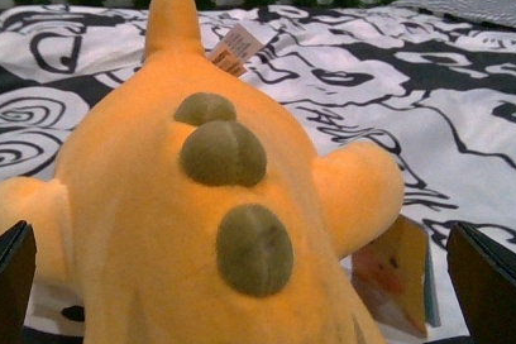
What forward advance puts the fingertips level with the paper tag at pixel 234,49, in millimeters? about 203 millimeters
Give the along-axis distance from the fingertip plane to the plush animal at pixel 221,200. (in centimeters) about 1.8 centimeters
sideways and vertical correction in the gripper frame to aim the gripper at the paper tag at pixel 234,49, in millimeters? 14 millimeters right; 38 millimeters down
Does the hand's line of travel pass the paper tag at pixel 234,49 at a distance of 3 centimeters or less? nope
